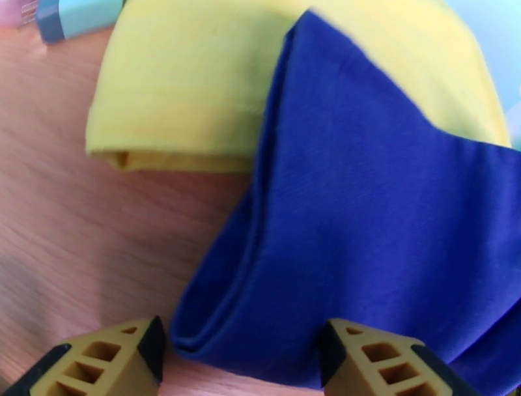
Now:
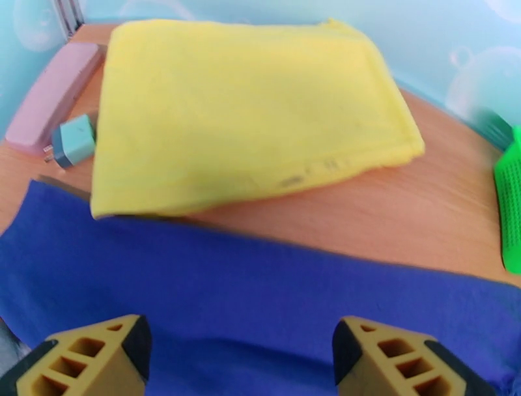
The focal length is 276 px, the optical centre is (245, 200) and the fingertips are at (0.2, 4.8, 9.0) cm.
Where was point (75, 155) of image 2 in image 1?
[77, 21]
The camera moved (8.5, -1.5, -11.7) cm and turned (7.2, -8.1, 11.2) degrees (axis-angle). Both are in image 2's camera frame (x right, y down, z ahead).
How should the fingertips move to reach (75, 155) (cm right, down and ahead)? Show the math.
In image 1: (77, 21)
Lens distortion: too large to triangulate
Estimated depth ~ 22.8 cm
Right of the camera ~ -16.7 cm
Down from the camera ~ -4.4 cm
Offset = (right, down, depth) - fingertips = (-16.7, -4.4, 22.8) - (0.2, 4.8, 9.0) = (-16.9, -9.2, 13.8) cm
Would closing now pinch that exact spot? no
